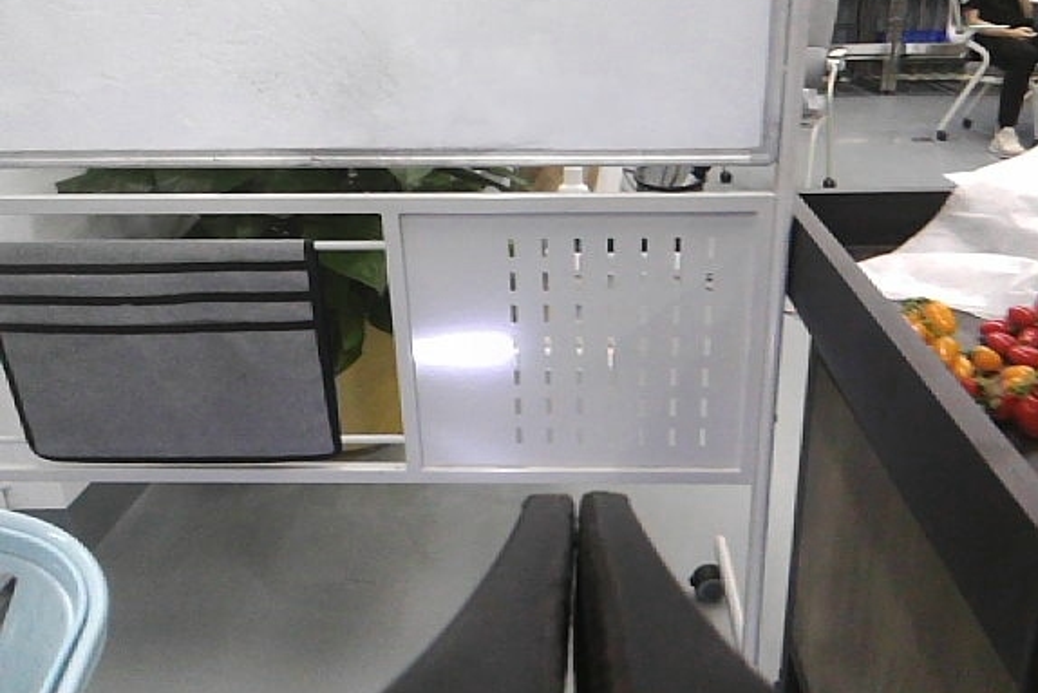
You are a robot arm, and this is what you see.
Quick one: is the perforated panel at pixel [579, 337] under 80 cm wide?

Yes.

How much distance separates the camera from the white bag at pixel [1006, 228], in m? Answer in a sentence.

The distance between the lens and the white bag at pixel [1006, 228] is 1.058 m.

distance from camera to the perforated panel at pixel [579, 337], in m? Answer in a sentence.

Along the camera's viewing axis, the perforated panel at pixel [579, 337] is 1.125 m out.

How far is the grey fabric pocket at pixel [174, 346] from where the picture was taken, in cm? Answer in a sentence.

The grey fabric pocket at pixel [174, 346] sits 111.8 cm from the camera.

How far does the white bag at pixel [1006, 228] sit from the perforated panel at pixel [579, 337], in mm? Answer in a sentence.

The perforated panel at pixel [579, 337] and the white bag at pixel [1006, 228] sit about 523 mm from each other.

